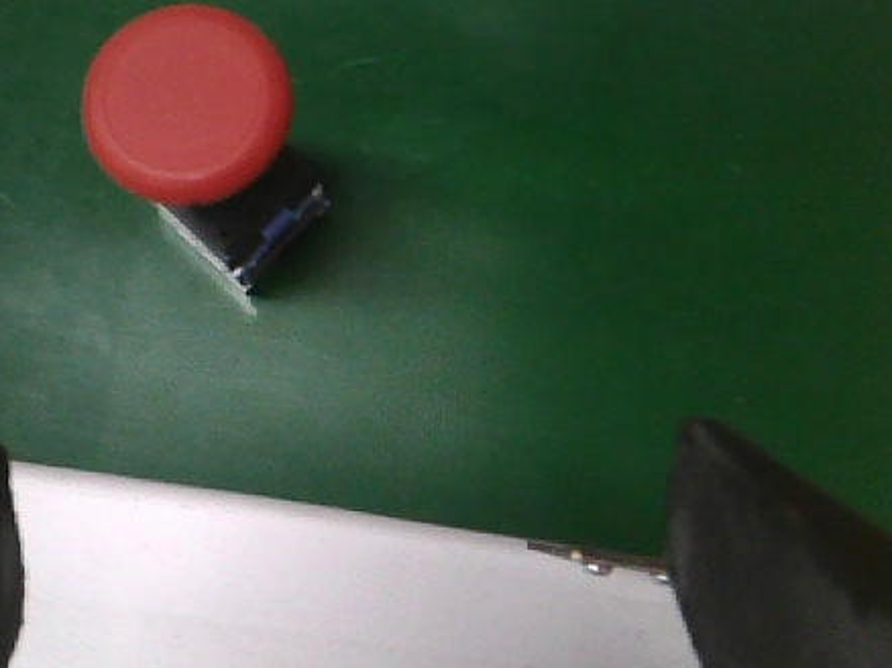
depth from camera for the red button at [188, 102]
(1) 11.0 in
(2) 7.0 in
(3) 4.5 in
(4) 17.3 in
2
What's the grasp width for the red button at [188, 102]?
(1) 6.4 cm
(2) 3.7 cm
2
